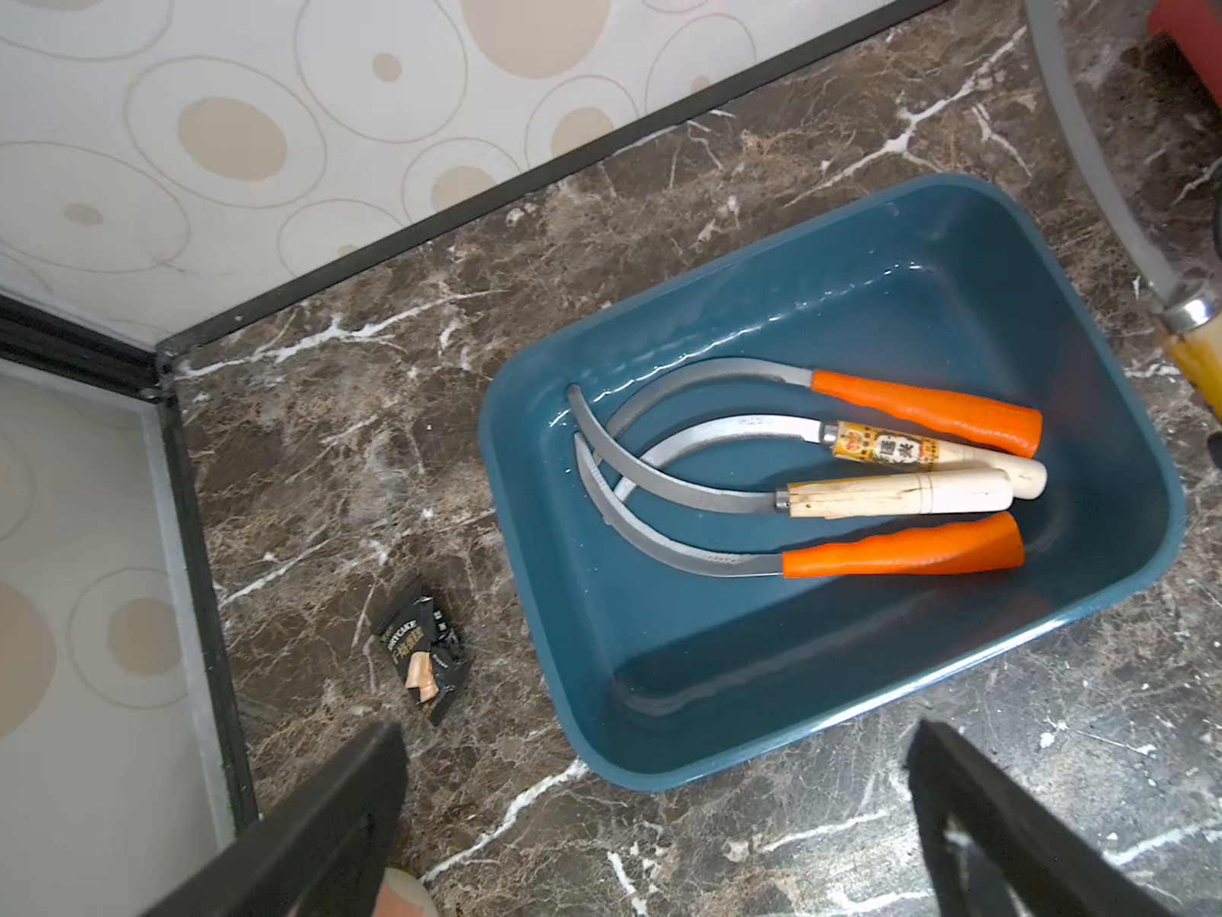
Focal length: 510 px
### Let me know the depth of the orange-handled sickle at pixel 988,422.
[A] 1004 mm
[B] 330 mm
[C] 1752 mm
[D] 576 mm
[B]

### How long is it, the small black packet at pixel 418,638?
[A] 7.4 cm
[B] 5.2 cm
[A]

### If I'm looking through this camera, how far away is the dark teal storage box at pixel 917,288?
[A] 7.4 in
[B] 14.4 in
[B]

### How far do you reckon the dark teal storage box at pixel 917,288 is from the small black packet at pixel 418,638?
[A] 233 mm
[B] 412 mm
[B]

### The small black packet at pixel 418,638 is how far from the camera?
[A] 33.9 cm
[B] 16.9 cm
[A]

